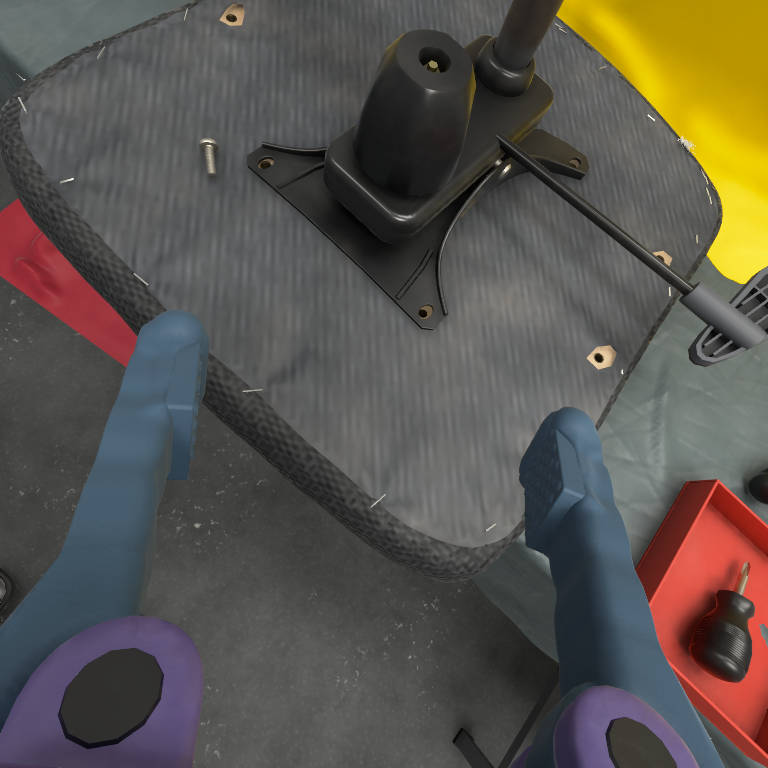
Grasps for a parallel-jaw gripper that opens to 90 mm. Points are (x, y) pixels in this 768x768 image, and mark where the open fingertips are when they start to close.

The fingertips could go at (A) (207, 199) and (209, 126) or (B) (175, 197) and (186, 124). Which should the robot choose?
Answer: A

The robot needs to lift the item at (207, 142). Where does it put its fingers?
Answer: [[209, 121], [214, 206]]

